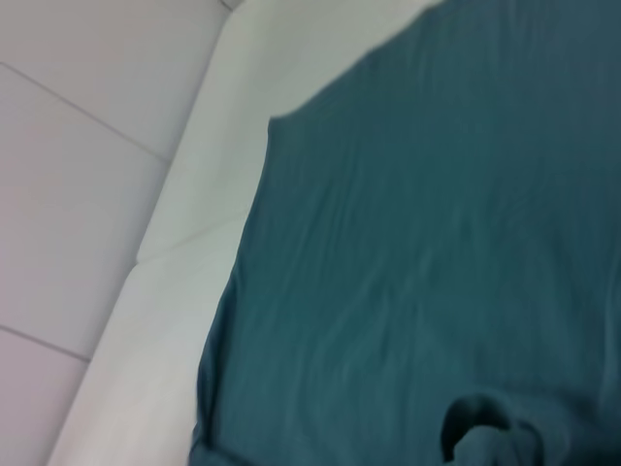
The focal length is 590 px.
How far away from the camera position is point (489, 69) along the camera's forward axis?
477 mm

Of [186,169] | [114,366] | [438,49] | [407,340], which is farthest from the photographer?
[186,169]

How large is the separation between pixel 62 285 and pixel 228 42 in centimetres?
56.9

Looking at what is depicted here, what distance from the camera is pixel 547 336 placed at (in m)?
0.327

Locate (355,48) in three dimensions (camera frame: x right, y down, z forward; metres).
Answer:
(0.046, -0.220, 0.700)

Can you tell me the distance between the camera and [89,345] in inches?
37.92

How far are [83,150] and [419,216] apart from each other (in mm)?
740

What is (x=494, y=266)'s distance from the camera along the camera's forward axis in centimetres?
37.9

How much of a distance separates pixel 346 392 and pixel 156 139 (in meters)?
0.798

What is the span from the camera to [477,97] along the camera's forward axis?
473mm

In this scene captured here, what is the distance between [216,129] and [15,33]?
36.9cm

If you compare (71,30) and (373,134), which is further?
(71,30)

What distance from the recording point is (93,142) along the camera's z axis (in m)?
1.027

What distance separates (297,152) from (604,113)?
1.263ft

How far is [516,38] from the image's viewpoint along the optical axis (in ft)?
1.533

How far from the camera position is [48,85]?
997 millimetres

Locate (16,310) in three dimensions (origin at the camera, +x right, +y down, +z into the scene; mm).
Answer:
(-456, 116, 900)

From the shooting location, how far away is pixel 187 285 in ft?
2.540

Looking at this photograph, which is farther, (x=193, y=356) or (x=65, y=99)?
(x=65, y=99)

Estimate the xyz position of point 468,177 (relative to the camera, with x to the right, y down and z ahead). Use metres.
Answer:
(0.113, -0.042, 0.439)

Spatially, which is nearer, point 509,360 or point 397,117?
point 509,360

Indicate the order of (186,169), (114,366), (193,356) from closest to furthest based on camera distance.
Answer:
(193,356) → (114,366) → (186,169)

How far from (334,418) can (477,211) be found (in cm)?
18.4
